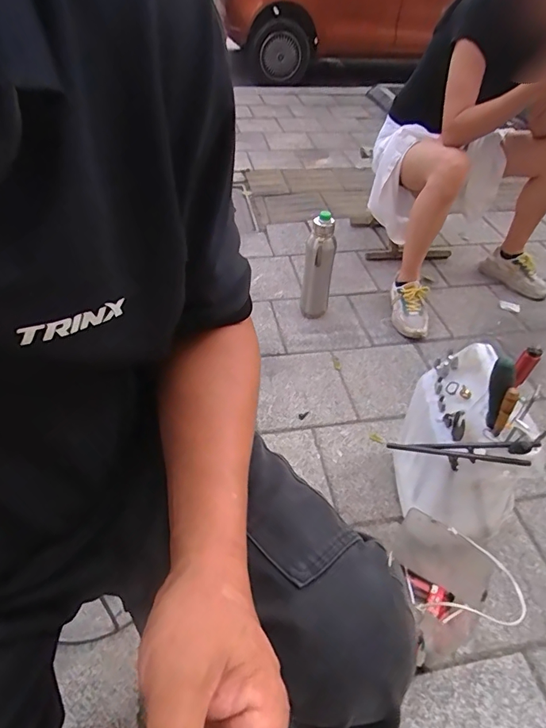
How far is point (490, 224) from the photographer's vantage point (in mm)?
1737

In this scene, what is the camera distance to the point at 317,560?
1.029 ft

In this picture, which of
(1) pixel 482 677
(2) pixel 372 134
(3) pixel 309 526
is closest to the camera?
(3) pixel 309 526

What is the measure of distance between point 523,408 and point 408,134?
0.848 metres

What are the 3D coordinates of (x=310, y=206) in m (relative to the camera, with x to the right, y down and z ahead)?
(0.150, -0.629, 1.798)

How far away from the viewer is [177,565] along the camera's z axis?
0.274 metres

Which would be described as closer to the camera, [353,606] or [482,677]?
[353,606]

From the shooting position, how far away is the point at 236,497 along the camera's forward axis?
12.09 inches

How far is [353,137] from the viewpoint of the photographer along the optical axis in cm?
221.2

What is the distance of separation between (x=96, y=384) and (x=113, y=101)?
0.145 metres

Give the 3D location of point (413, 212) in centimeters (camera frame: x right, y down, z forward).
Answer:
(39.3, -42.7, 126.5)

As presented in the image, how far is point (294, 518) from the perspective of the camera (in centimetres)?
33.6

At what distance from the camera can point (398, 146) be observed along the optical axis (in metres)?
1.207

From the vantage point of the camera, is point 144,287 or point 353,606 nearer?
point 144,287

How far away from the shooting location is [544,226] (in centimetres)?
176.4

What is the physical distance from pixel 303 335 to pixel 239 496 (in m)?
0.962

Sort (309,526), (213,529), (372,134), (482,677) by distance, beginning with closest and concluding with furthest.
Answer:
(213,529) → (309,526) → (482,677) → (372,134)

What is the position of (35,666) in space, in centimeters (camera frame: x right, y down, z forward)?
(-20.5, 26.1, 38.9)

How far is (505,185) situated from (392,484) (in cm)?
162.5

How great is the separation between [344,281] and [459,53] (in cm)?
63.9

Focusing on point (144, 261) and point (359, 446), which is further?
point (359, 446)

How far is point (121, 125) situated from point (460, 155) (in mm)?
1034

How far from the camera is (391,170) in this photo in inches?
48.96
